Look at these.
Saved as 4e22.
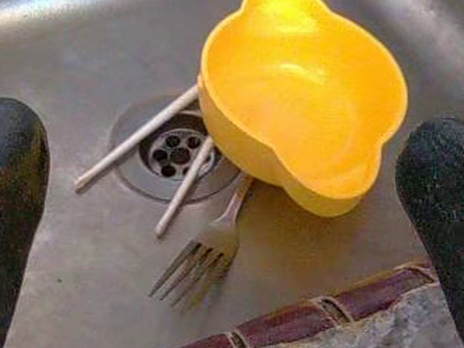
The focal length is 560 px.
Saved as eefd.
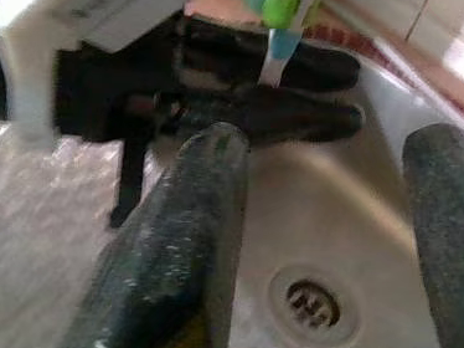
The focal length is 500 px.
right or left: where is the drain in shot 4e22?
Left.
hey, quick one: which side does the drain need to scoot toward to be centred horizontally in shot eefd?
Left.
